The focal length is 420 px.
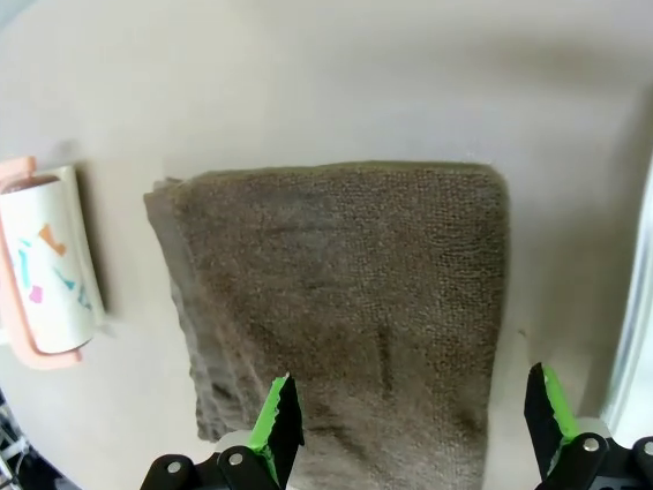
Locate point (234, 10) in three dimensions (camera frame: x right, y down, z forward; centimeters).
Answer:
(-4.0, -10.2, 16.1)

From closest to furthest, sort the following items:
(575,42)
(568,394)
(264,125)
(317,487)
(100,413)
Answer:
(575,42)
(568,394)
(264,125)
(317,487)
(100,413)

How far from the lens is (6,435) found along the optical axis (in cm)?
150.9

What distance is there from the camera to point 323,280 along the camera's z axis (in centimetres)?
16.5

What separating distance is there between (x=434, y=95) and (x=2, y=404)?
2183 millimetres

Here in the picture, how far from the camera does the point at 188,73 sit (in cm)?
18.0

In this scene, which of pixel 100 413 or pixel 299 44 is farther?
pixel 100 413

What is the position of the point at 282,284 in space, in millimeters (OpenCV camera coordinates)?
(-19, 16, 174)

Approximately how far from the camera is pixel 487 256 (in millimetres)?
137

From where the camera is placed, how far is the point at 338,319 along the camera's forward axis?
167 millimetres

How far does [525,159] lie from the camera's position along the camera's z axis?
0.422ft

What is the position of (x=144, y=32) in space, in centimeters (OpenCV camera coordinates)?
(-9.4, -11.1, 18.6)

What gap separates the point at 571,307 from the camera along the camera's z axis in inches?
5.18

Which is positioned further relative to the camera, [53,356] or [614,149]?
[53,356]

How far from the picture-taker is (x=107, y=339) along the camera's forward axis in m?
0.273

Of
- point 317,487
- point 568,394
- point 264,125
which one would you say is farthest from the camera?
point 317,487

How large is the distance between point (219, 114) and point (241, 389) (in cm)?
13.4

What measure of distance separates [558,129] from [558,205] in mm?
26

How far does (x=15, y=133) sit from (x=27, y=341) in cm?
17.8

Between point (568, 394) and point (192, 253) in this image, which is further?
point (192, 253)

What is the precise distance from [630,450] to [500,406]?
8.2 cm

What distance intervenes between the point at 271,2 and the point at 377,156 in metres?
0.079

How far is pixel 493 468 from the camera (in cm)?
16.3
